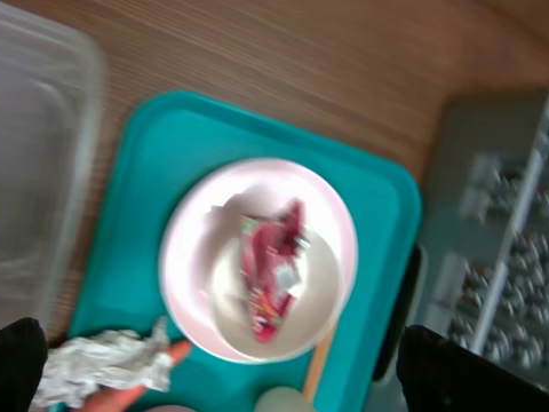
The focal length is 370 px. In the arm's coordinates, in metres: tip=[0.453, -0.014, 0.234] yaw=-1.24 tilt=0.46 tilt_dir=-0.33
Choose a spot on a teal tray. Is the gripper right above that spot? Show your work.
Teal tray: at (190, 133)
Going straight down, the gripper lands at: (142, 219)
Gap right in the image ≈ 0.041 m
Gap up in the image ≈ 0.074 m
Image right, in the arm's axes = (cos(yaw), sin(yaw)) = (cos(-1.24), sin(-1.24)) = (0.325, -0.946)
Image up, in the arm's axes = (-sin(yaw), cos(yaw)) = (0.946, 0.325)
Move = gap right · image right + gap up · image up = 0.041 · (0.325, -0.946) + 0.074 · (0.946, 0.325) = (0.083, -0.015) m
New position = tip + move = (0.453, -0.014) + (0.083, -0.015) = (0.536, -0.029) m
Distance to move = √(0.083² + (-0.015)²) = 0.084 m
Lined up (within 0.02 m)? 0.084 ≥ 0.02, so no
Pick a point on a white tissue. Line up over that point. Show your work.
White tissue: at (116, 361)
Going straight down, the gripper lands at: (142, 219)
Gap right in the image ≈ -0.025 m
Gap up in the image ≈ -0.112 m
Image right, in the arm's axes = (cos(yaw), sin(yaw)) = (cos(-1.24), sin(-1.24)) = (0.325, -0.946)
Image up, in the arm's axes = (-sin(yaw), cos(yaw)) = (0.946, 0.325)
Move = gap right · image right + gap up · image up = -0.025 · (0.325, -0.946) + (-0.112) · (0.946, 0.325) = (-0.114, -0.013) m
New position = tip + move = (0.453, -0.014) + (-0.114, -0.013) = (0.339, -0.027) m
Distance to move = √((-0.114)² + (-0.013)²) = 0.115 m
Lined up already (within 0.02 m)? 0.115 ≥ 0.02, so no
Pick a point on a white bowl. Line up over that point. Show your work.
White bowl: at (256, 184)
Going straight down, the gripper lands at: (142, 219)
Gap right in the image ≈ 0.098 m
Gap up in the image ≈ 0.030 m
Image right, in the arm's axes = (cos(yaw), sin(yaw)) = (cos(-1.24), sin(-1.24)) = (0.325, -0.946)
Image up, in the arm's axes = (-sin(yaw), cos(yaw)) = (0.946, 0.325)
Move = gap right · image right + gap up · image up = 0.098 · (0.325, -0.946) + 0.030 · (0.946, 0.325) = (0.060, -0.083) m
New position = tip + move = (0.453, -0.014) + (0.060, -0.083) = (0.513, -0.097) m
Distance to move = √(0.060² + (-0.083)²) = 0.102 m
Lined up already (within 0.02 m)? 0.102 ≥ 0.02, so no
